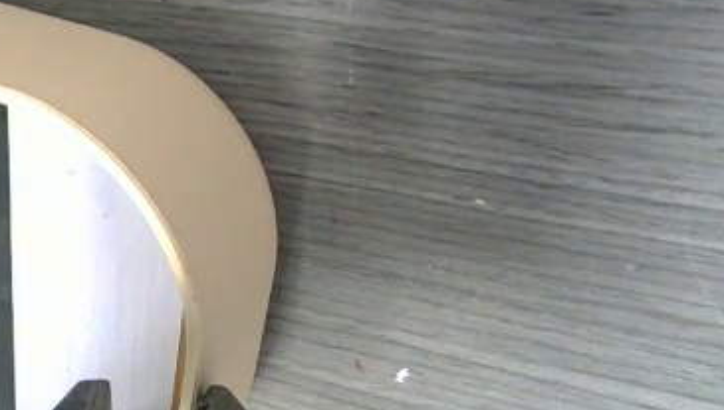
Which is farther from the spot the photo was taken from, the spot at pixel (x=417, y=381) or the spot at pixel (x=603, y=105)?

the spot at pixel (x=417, y=381)

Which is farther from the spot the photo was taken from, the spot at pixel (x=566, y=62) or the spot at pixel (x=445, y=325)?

the spot at pixel (x=445, y=325)

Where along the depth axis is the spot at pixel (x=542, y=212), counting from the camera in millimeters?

155 mm

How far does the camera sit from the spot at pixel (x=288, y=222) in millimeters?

170 mm

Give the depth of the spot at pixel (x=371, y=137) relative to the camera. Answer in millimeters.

158 mm

